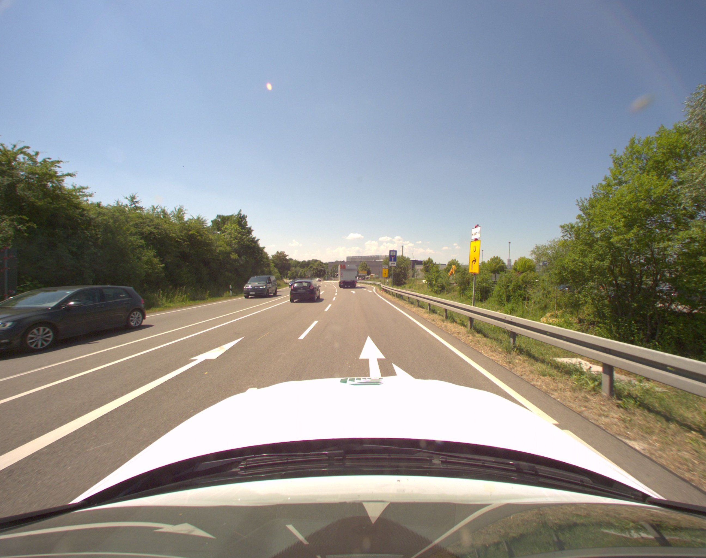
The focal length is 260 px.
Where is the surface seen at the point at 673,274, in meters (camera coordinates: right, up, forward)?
(15.10, 0.13, 12.65)

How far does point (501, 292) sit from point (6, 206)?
33.0 metres

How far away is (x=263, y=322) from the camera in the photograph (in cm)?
936

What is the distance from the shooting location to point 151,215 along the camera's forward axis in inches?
796

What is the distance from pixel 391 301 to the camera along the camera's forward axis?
56.1 feet

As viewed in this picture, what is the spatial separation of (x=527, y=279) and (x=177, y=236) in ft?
96.8

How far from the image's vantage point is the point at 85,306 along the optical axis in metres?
7.12

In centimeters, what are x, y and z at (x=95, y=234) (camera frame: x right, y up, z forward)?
(-1425, 231, 1434)

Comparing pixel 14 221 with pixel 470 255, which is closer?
pixel 470 255

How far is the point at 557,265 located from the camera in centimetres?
1674

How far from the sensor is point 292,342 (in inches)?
250

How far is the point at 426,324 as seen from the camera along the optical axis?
28.0ft

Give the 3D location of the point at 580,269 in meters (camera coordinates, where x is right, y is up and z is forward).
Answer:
(13.31, 0.46, 15.84)

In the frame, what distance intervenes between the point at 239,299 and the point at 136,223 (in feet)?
28.8

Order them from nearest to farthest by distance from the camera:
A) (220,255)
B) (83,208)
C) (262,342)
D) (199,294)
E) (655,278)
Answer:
(262,342) < (655,278) < (83,208) < (199,294) < (220,255)

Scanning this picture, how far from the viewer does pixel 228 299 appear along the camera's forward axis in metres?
21.3

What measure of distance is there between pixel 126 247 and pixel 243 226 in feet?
56.9

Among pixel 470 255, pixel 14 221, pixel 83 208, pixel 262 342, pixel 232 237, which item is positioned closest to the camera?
pixel 262 342

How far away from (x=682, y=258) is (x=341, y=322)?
43.5ft

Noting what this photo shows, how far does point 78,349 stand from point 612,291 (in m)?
21.5

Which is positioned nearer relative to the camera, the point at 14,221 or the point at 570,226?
the point at 14,221

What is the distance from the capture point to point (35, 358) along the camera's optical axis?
17.9 feet

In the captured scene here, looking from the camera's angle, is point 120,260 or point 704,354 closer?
point 704,354
